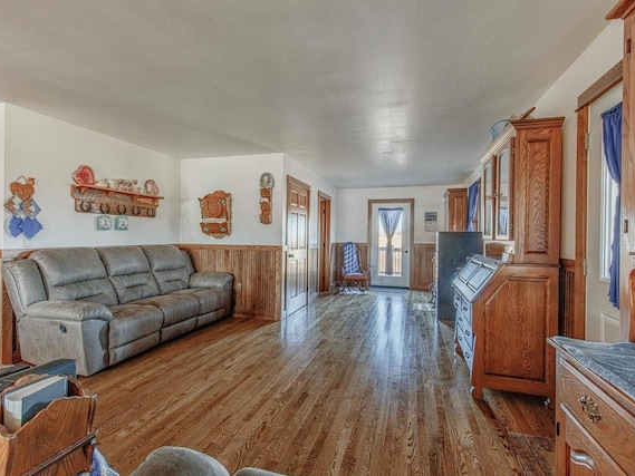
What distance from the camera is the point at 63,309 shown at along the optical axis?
287 cm

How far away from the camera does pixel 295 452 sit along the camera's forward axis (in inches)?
73.6

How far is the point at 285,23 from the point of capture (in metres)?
1.87

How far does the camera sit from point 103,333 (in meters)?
2.95

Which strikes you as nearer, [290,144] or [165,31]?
[165,31]

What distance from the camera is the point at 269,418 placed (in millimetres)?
2201

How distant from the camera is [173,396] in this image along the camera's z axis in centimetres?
249

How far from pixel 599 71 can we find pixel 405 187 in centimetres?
580

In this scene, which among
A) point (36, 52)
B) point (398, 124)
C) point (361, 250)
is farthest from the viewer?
point (361, 250)

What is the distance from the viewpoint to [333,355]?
340 centimetres

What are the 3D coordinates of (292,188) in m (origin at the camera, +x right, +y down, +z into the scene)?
(-0.39, -0.78, 5.23)

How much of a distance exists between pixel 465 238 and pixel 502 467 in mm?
3427

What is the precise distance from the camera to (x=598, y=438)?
3.33 feet

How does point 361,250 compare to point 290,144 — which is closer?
point 290,144

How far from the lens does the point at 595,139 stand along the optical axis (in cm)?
211

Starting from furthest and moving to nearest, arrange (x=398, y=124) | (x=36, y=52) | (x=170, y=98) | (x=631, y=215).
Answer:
(x=398, y=124), (x=170, y=98), (x=36, y=52), (x=631, y=215)

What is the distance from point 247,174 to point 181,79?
8.14ft

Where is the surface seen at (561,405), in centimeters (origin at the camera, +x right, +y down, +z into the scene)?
(93, 64, 126)

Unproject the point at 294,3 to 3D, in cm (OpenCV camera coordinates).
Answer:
(-12, -122, 171)

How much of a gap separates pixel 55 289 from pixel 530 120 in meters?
4.34

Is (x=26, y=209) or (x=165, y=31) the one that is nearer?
(x=165, y=31)

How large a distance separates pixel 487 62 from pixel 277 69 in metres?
1.47

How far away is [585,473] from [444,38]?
2.19 meters
